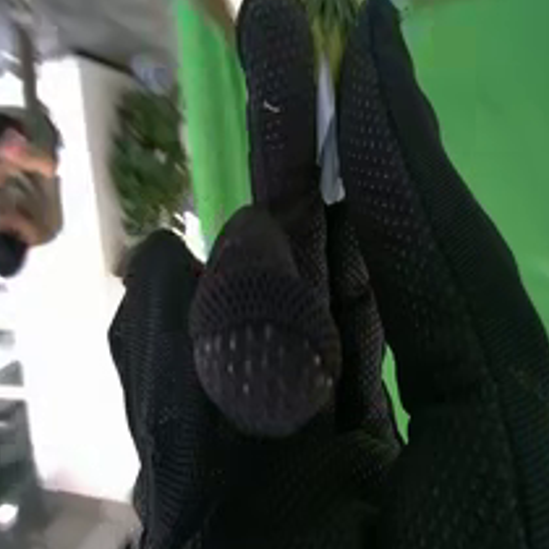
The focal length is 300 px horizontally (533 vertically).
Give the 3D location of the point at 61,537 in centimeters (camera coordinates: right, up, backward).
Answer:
(-196.9, -136.6, -266.7)

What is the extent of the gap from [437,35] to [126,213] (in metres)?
2.540

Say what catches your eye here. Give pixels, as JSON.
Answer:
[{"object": "yellow-green sprig", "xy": [330, 14]}]

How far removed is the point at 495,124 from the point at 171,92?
7.853 feet

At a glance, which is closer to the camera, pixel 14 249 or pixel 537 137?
pixel 537 137

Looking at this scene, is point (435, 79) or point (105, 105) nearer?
point (435, 79)

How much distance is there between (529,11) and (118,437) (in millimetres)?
3116

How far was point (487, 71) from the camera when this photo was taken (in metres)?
1.004

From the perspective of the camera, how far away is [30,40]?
65.12 inches

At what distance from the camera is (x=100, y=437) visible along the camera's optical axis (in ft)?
8.813

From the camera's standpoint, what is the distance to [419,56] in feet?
3.419

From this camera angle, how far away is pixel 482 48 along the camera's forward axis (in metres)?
1.000

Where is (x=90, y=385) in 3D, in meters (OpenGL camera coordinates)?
(-1.680, -0.570, -2.643)

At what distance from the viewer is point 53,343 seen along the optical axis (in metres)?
2.633

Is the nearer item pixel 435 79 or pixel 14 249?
pixel 435 79

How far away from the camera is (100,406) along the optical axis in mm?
2653

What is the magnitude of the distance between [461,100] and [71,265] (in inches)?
112.66

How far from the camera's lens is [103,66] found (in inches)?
97.94
